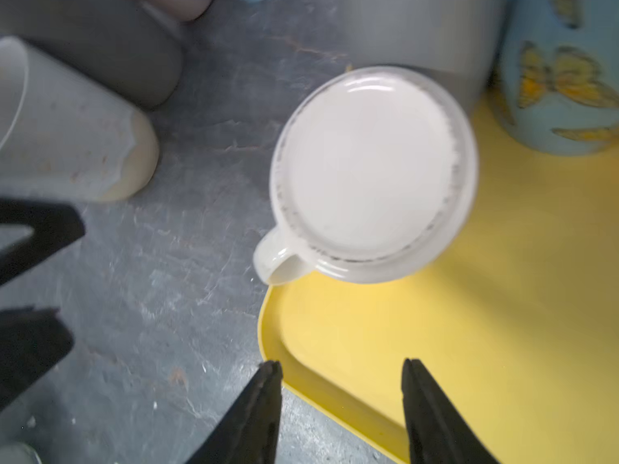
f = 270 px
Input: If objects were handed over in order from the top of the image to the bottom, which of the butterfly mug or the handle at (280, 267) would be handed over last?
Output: The handle
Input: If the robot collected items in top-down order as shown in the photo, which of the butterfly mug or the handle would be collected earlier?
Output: The butterfly mug
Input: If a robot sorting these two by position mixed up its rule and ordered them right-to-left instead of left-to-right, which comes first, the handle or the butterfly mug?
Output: The butterfly mug
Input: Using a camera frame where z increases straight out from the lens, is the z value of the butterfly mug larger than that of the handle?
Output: No
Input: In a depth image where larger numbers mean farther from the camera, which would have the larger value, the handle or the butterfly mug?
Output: The handle
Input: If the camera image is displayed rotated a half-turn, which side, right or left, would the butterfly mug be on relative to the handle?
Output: Left
